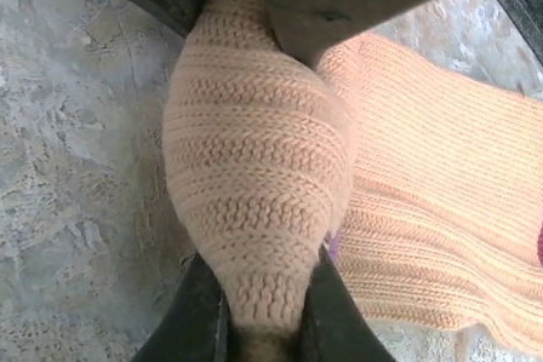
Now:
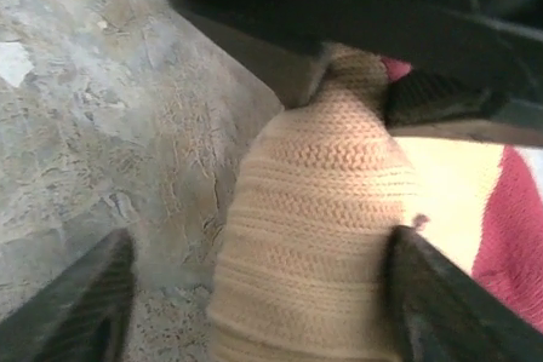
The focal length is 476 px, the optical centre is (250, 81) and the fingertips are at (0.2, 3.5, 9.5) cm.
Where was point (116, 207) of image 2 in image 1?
[82, 237]
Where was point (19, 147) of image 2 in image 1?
out of view
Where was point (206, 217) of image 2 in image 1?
[185, 253]
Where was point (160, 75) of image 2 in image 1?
[145, 95]
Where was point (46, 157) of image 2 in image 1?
[9, 179]
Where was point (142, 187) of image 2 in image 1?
[114, 215]
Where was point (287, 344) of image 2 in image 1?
out of view
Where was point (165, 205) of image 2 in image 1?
[138, 237]
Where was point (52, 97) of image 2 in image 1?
[22, 114]
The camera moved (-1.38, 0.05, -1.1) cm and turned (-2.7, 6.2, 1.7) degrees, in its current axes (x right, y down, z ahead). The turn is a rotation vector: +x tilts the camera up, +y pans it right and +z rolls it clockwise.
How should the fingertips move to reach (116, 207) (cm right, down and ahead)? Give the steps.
In image 1: (82, 237)
Lens distortion: small
With the camera's turn undone = (82, 237) rotated by (2.7, -6.2, -1.7) degrees = (29, 225)
Shift in x = 29 − 116 = -87 px
Pixels from centre = 29 − 250 = -221 px
Depth = (focal length × move right − pixels from centre × move ahead) / shift = (476 × (-1.38) − (-221) × (-1.1)) / (-87) = (-656.88 − 243.1) / (-87) = -899.98 / (-87) = 10.3 cm
Right of the camera = (x − centre x) × depth / focal length = (116 − 250) × 10.3 / 476 = -2.9 cm
Down from the camera = (y − centre y) × depth / focal length = (207 − 81) × 10.3 / 476 = 2.7 cm
Offset = (right, down, depth) − fingertips = (-2.9, 2.7, 10.3) − (0.2, 3.5, 9.5) = (-3.1, -0.8, 0.8) cm
Between the fingers? maybe
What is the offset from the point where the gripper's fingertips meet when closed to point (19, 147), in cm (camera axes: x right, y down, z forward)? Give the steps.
In image 1: out of view, so can't triangulate
Depth by eye ≈ 9.5 cm
Right of the camera = (x − centre x) × depth / focal length = (19 − 250) × 9.5 / 476 = -4.6 cm
Down from the camera = (y − centre y) × depth / focal length = (147 − 81) × 9.5 / 476 = 1.3 cm
Offset = (right, down, depth) − fingertips = (-4.6, 1.3, 9.5) − (0.2, 3.5, 9.5) = (-4.8, -2.2, 0.0) cm
Between the fingers? no
